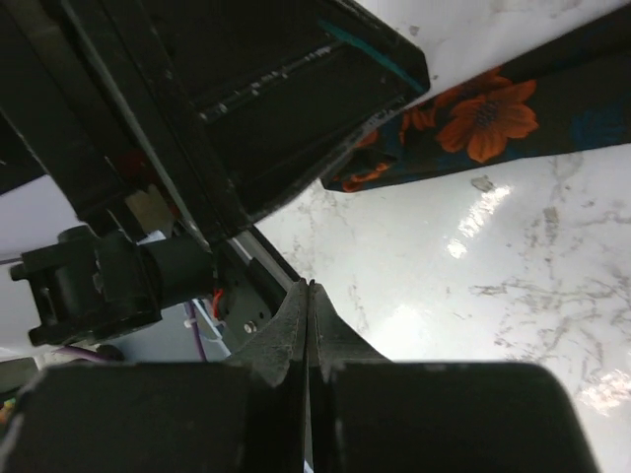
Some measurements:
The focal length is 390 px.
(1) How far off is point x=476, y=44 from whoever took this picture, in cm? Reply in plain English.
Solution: The camera is separated from point x=476, y=44 by 17.7 centimeters.
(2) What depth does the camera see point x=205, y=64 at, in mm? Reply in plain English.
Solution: The distance between the lens and point x=205, y=64 is 80 millimeters.
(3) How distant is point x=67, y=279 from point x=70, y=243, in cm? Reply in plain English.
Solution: Point x=70, y=243 and point x=67, y=279 sit about 2.6 centimeters from each other.
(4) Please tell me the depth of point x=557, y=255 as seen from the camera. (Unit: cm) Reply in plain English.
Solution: Point x=557, y=255 is at a depth of 17.1 centimeters.
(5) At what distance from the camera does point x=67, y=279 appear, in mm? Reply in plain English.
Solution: The camera is separated from point x=67, y=279 by 268 millimeters.
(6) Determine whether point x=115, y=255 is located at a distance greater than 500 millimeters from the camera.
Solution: No
